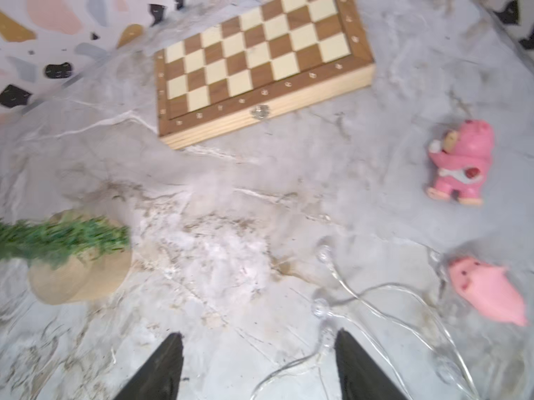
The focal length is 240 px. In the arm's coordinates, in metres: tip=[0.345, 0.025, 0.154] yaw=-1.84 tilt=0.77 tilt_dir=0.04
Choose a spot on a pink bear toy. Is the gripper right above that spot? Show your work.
Pink bear toy: at (460, 156)
Where the gripper would land: (301, 307)
Error right in the picture ≈ 0.135 m
Error up in the picture ≈ 0.116 m
Picture right, in the arm's axes = (cos(yaw), sin(yaw)) = (cos(-1.84), sin(-1.84)) = (-0.266, -0.964)
Picture up, in the arm's axes = (-sin(yaw), cos(yaw)) = (0.964, -0.266)
Move = error right × picture right + error up × picture up = 0.135 × (-0.266, -0.964) + 0.116 × (0.964, -0.266) = (0.076, -0.161) m
Target = tip + move = (0.345, 0.025) + (0.076, -0.161) = (0.421, -0.136) m
Distance to move = √(0.076² + (-0.161)²) = 0.178 m
Lined up (within 0.02 m)? 0.178 ≥ 0.02, so no
